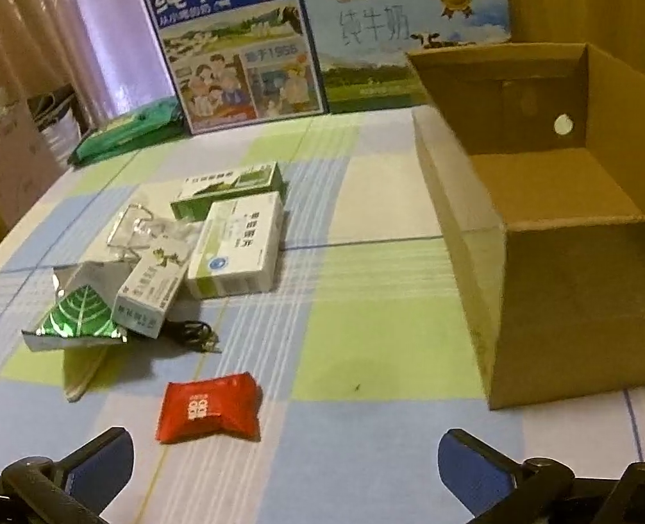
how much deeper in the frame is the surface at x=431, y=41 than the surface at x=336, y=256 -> ~17.3 centimetres.
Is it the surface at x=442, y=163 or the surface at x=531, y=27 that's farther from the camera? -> The surface at x=531, y=27.
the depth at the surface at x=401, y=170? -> ~52.3 centimetres.
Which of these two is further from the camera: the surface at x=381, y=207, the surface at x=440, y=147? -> The surface at x=381, y=207.
